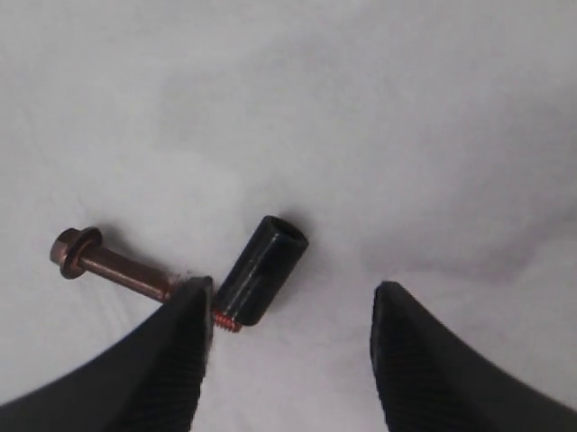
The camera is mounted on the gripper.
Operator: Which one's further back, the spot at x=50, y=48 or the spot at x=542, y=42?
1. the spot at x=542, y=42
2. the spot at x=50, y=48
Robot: 2.
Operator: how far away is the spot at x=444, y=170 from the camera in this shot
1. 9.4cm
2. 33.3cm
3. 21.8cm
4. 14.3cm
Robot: 4.
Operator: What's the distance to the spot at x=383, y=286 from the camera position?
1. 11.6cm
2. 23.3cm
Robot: 1.
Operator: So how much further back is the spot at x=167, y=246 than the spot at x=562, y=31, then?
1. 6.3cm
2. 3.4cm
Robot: 2.
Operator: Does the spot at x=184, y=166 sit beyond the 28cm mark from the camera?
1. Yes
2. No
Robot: 2.
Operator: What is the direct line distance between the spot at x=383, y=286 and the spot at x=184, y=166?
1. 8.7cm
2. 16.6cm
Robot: 1.
